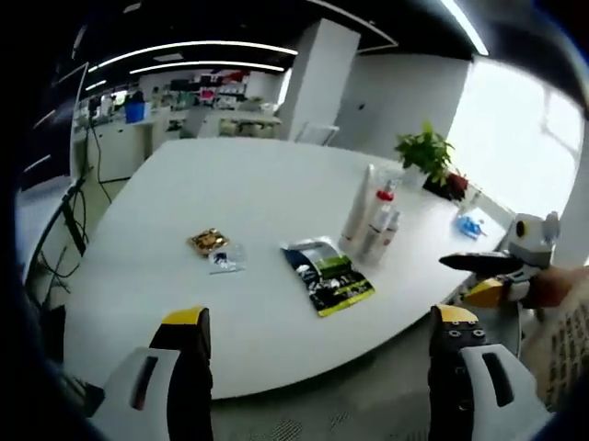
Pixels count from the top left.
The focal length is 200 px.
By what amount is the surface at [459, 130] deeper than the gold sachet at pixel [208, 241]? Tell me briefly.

52.7 inches behind.

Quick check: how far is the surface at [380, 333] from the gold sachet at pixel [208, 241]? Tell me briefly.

Estimated: 13.1 inches.

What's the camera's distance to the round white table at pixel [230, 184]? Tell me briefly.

Maybe 20.4 inches.

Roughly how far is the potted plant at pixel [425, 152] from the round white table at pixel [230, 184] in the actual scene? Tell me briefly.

~38.2 inches

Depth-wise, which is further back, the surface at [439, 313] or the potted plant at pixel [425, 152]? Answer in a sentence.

The more distant is the potted plant at pixel [425, 152].

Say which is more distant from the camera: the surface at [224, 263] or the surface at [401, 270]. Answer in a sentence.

It's the surface at [401, 270].

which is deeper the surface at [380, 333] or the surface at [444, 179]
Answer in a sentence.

The surface at [444, 179] is deeper.

